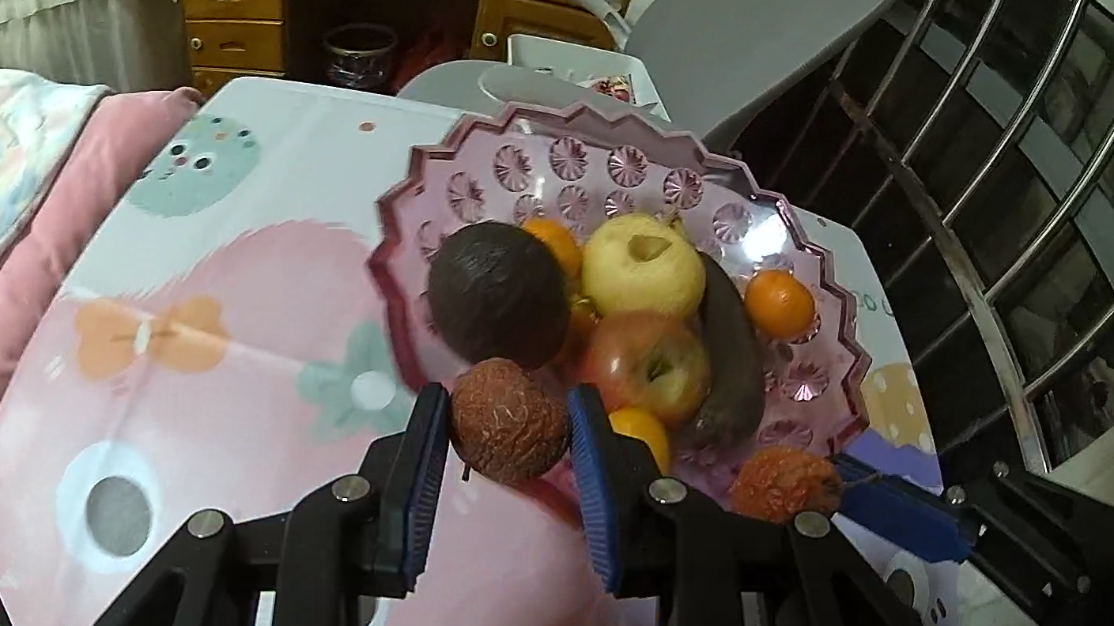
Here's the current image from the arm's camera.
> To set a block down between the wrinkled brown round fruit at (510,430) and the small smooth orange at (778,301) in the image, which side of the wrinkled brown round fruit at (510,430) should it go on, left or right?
Right
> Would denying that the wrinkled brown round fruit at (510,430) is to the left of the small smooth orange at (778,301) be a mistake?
Yes
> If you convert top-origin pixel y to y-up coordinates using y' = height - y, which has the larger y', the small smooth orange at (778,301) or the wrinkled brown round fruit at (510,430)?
The small smooth orange
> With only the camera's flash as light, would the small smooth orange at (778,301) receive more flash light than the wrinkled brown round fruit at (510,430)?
No
